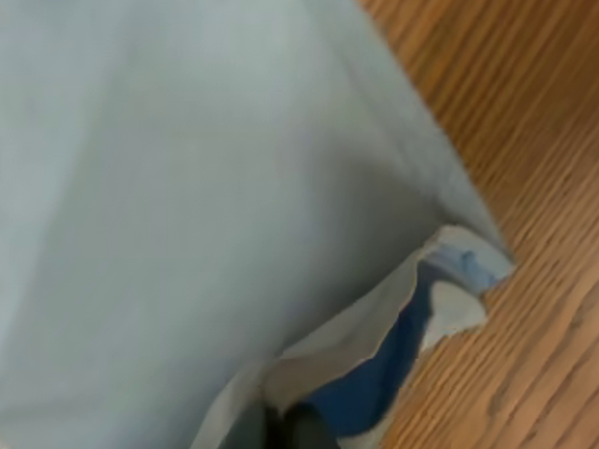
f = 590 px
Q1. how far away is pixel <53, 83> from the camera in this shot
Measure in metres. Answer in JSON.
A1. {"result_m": 0.224}

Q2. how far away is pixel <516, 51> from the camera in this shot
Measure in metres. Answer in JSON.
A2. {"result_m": 0.201}

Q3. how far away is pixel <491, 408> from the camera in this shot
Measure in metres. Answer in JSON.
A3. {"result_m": 0.240}

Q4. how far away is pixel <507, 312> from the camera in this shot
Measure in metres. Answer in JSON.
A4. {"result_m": 0.227}

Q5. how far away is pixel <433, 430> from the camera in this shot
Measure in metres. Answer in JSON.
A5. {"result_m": 0.246}

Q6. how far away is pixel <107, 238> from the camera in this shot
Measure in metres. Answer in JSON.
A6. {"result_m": 0.240}

